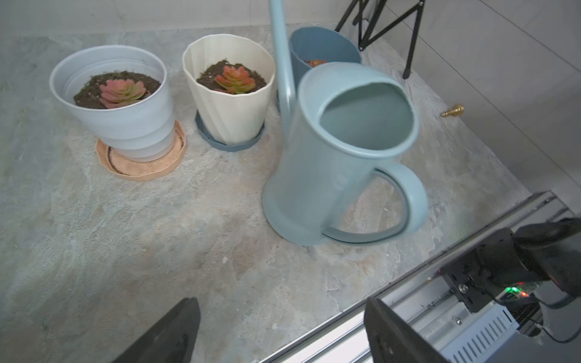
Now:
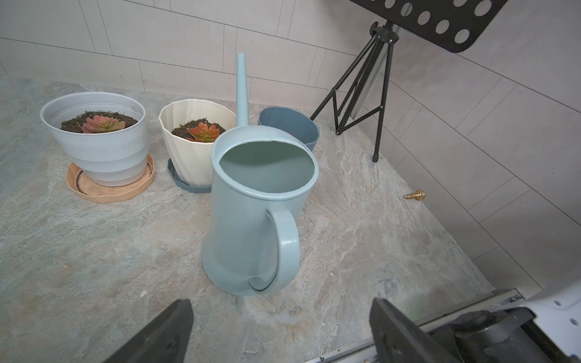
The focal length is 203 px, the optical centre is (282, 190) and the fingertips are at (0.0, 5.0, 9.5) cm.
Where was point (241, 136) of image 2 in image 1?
[329, 83]
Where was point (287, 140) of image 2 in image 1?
[384, 79]
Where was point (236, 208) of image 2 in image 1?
[336, 172]
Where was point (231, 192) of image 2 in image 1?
[333, 155]
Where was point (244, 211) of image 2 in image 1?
[345, 173]
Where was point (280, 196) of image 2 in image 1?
[393, 151]
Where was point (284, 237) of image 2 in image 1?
[411, 194]
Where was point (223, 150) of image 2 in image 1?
[319, 106]
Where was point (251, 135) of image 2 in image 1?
[343, 79]
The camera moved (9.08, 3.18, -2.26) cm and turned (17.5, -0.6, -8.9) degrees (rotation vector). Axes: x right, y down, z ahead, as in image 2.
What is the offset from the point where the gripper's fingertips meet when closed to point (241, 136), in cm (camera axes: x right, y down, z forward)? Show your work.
Same point in image 1: (329, 83)
Lens distortion: small
Without the rotation = (329, 83) rotated by (-17.5, 0.6, 8.9) degrees = (337, 160)
Shift in x = 337 − 241 = 96 px
Pixels from centre = 337 − 282 = 55 px
Depth = (focal length × move right − pixels from centre × move ahead) ÷ shift = (203 × 9.08 − 55 × (-2.26)) ÷ 96 = (1843.24 − (-124.3)) ÷ 96 = 1967.54 ÷ 96 = 20.5 cm
Right of the camera ≈ -4.2 cm
Down from the camera ≈ -5.1 cm
From the fingertips = (right, down, depth) − fingertips = (-4.2, -5.1, 20.5) − (0.0, 5.0, 9.5) = (-4.2, -10.1, 11.0) cm
Would the fingertips close on that exact spot? no
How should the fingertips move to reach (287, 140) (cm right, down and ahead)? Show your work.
Same point in image 1: (384, 79)
Lens distortion: small
Without the rotation = (384, 79) rotated by (-17.5, 0.6, 8.9) degrees = (387, 164)
Shift in x = 387 − 287 = 100 px
Pixels from centre = 387 − 282 = 105 px
Depth = (focal length × move right − pixels from centre × move ahead) ÷ shift = (203 × 9.08 − 105 × (-2.26)) ÷ 100 = (1843.24 − (-237.3)) ÷ 100 = 2080.54 ÷ 100 = 20.8 cm
Right of the camera ≈ 0.5 cm
Down from the camera ≈ -4.8 cm
From the fingertips = (right, down, depth) − fingertips = (0.5, -4.8, 20.8) − (0.0, 5.0, 9.5) = (0.5, -9.8, 11.3) cm
Would the fingertips close on that exact spot? no
